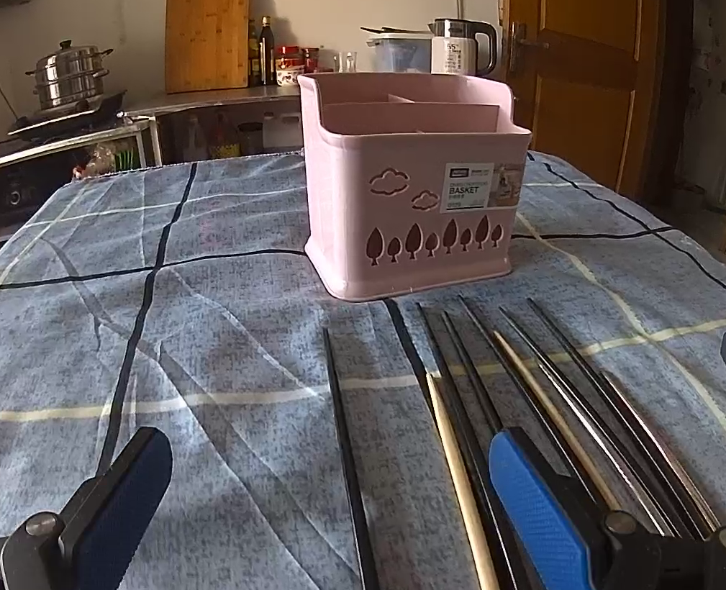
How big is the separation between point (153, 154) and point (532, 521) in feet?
4.305

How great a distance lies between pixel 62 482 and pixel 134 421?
5.0 cm

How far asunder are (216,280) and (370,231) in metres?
0.117

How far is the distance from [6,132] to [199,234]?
157.1cm

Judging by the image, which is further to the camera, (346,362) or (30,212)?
(30,212)

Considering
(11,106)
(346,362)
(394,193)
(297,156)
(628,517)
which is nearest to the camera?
(628,517)

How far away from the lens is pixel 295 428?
0.197m

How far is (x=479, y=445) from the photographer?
189 mm

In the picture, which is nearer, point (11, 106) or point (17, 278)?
point (17, 278)

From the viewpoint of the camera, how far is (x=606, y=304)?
0.943 ft

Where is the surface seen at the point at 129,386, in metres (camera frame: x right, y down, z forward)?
(-0.125, 0.049, 0.212)

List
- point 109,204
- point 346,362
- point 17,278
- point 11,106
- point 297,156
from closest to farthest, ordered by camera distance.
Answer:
point 346,362, point 17,278, point 109,204, point 297,156, point 11,106

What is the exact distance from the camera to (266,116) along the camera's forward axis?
1453 millimetres

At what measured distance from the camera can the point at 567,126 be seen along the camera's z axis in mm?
1471

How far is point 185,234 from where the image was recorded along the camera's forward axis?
365 mm

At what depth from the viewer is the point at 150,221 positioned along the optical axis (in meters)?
0.401

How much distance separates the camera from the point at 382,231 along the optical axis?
0.279 m

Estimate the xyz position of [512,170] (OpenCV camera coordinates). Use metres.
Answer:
(0.105, -0.086, 0.287)

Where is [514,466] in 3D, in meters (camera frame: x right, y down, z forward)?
(0.036, 0.039, 0.093)

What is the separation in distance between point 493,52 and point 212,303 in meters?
1.294

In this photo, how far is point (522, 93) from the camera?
1369 mm

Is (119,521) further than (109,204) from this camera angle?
No

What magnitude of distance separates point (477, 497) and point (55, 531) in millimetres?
155
